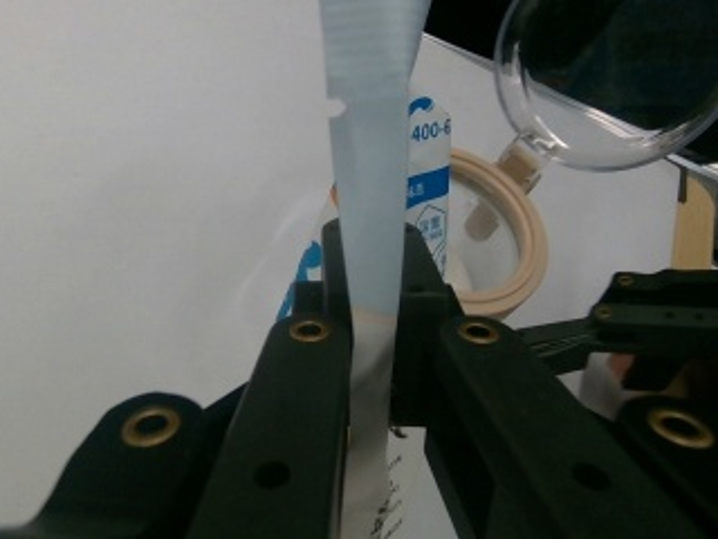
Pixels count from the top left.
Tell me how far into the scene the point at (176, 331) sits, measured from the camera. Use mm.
237 mm, roughly.
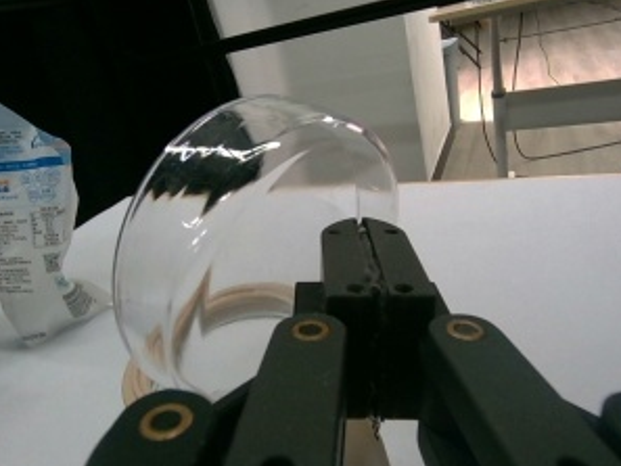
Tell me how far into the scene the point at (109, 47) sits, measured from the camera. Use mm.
1354 mm, roughly.
